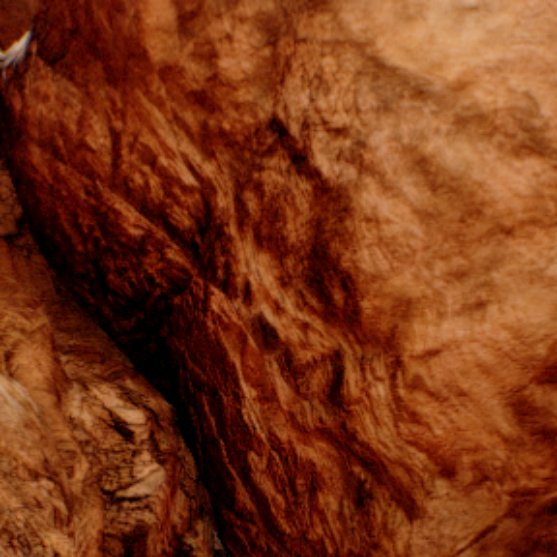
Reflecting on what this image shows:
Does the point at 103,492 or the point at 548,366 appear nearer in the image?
the point at 548,366

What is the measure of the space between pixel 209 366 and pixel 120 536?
455 centimetres

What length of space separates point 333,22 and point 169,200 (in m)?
5.78

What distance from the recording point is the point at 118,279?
58.3 feet

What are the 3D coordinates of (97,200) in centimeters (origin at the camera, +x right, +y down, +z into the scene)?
(-463, -184, 1696)

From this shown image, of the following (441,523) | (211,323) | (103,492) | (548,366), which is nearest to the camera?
(548,366)

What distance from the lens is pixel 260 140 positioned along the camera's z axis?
514 inches

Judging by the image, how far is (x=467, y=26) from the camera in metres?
11.0

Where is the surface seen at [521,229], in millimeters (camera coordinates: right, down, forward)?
(4128, -756, 10728)

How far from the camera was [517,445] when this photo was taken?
10672 millimetres

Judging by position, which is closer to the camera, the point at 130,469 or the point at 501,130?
the point at 501,130

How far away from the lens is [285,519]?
44.9ft

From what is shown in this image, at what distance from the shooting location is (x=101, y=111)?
15.9 m

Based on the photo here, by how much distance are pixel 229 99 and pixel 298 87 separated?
5.86 feet

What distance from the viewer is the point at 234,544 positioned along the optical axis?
15664 mm

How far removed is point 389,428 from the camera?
1122cm

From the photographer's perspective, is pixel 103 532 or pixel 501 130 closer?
pixel 501 130

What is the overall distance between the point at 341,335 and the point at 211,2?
6.63m

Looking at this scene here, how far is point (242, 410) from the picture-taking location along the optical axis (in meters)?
14.1

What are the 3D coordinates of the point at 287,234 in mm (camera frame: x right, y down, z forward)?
(190, -736, 12441)

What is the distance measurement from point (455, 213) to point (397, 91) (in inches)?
87.4

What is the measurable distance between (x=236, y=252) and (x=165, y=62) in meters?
3.95

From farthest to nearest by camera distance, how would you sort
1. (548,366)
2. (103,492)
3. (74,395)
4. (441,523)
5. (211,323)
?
(211,323), (74,395), (103,492), (441,523), (548,366)
